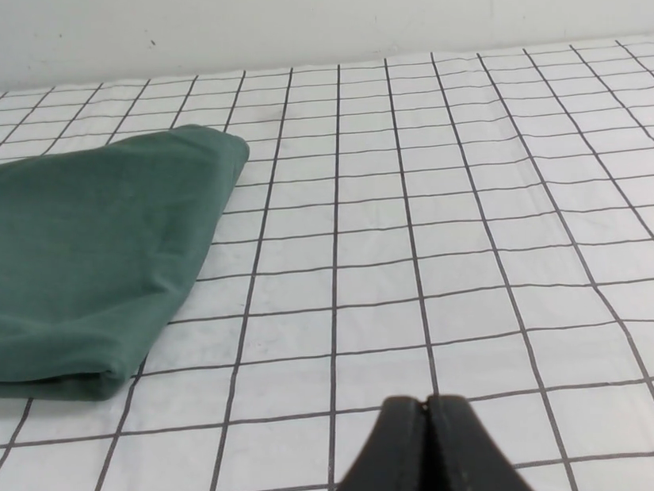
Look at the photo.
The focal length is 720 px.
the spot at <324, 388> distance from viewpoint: 13.5 inches.
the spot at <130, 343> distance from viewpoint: 14.5 inches.
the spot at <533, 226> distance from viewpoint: 17.4 inches.
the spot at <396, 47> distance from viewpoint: 29.5 inches.
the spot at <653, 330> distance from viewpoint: 13.7 inches.
